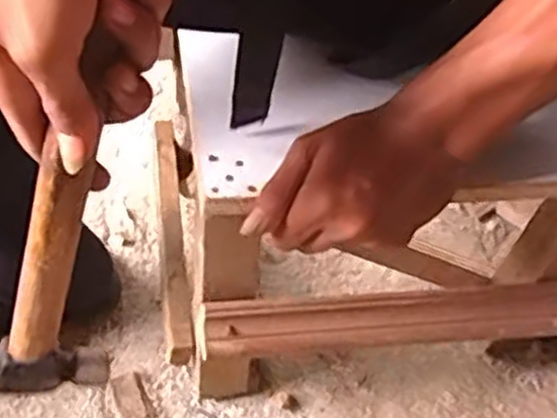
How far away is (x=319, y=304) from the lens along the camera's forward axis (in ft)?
1.71

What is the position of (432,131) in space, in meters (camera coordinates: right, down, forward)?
(0.084, -0.042, 0.435)

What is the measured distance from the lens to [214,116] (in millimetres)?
473

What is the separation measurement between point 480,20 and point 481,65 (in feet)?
0.09

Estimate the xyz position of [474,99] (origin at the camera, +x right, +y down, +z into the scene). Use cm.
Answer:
(10.0, -5.7, 41.4)

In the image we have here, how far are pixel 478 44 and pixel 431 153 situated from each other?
0.07 m

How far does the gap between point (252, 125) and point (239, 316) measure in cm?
13.2

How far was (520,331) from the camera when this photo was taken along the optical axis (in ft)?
1.84

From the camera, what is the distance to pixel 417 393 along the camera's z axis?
61.9 cm

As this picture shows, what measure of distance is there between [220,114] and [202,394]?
22.8 centimetres

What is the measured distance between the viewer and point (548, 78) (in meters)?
0.39

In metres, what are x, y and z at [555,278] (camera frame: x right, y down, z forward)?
(0.198, 0.052, 0.572)

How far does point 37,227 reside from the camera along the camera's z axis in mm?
359

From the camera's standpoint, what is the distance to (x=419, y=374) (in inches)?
24.81

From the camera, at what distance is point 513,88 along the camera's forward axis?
0.40 m

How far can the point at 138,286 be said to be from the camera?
64.2cm

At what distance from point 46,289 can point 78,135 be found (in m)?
0.10
